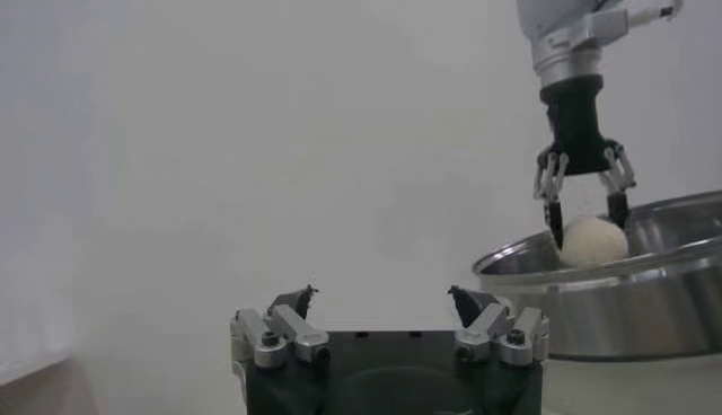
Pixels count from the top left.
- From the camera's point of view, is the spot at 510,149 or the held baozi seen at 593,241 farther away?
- the spot at 510,149
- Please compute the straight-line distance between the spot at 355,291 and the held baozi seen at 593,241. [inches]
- roughly 12.7in
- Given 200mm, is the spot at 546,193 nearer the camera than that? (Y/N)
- N
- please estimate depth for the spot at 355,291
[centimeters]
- roughly 56.6cm
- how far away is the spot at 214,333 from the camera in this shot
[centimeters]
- roughly 58.8cm
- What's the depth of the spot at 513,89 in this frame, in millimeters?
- roughly 523mm
